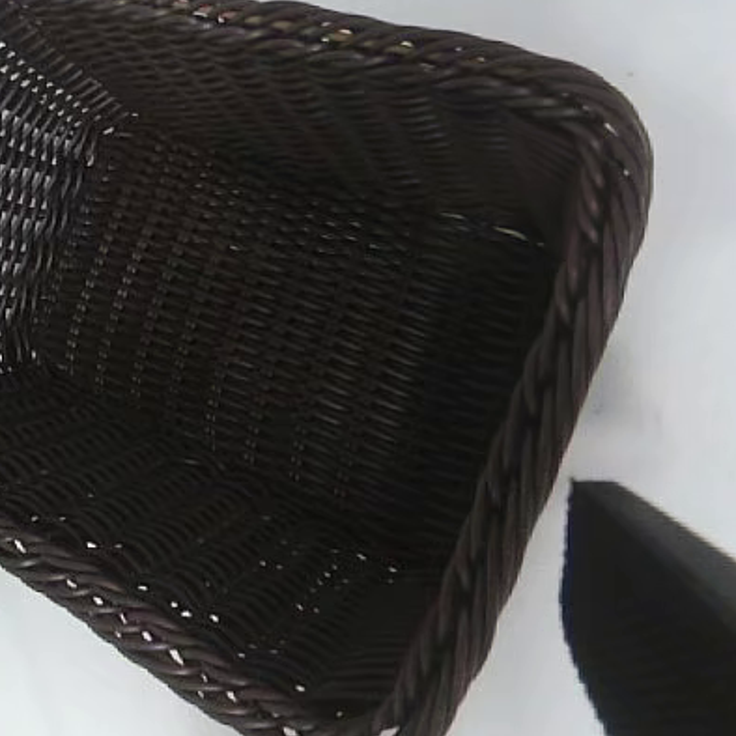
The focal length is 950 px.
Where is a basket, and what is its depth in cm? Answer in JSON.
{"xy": [525, 445], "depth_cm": 21.3}
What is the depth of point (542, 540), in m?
0.314
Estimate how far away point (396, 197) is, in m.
0.353
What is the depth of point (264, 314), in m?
0.373
